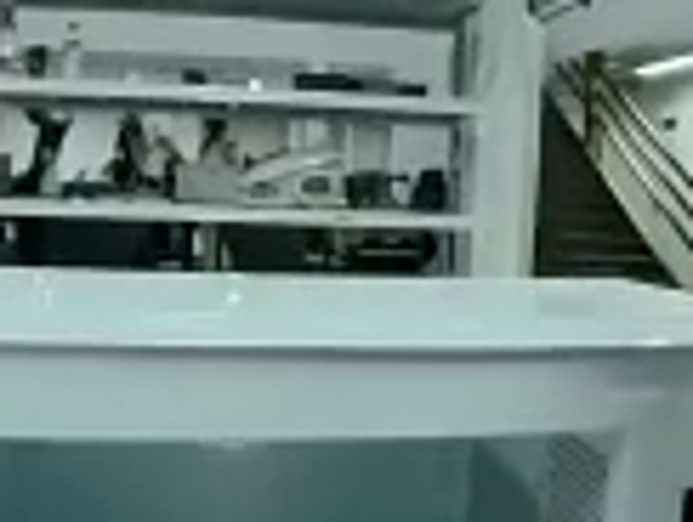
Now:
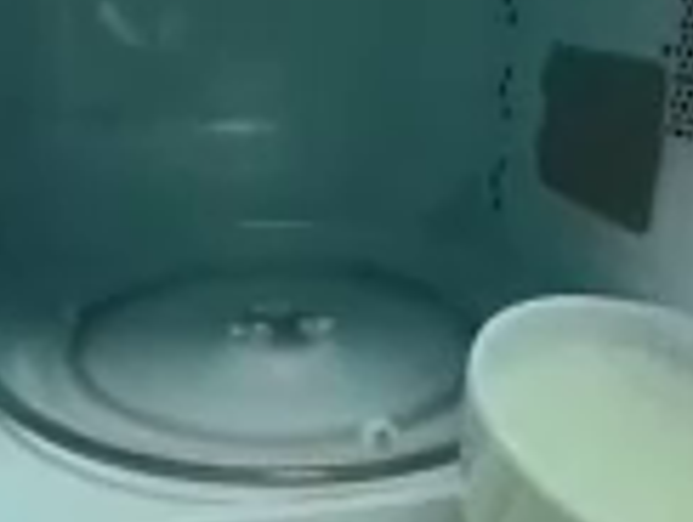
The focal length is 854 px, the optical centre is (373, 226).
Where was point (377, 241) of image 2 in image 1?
out of view
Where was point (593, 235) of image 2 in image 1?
out of view
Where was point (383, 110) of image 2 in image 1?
[344, 481]
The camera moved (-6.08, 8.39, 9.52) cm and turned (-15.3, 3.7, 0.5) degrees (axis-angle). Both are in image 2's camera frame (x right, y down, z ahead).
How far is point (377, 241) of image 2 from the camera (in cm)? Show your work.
Match in image 1: out of view, so can't triangulate
Estimated depth ~ 46.3 cm
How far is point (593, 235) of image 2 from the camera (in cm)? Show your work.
Match in image 1: out of view, so can't triangulate
Estimated depth ~ 38.4 cm
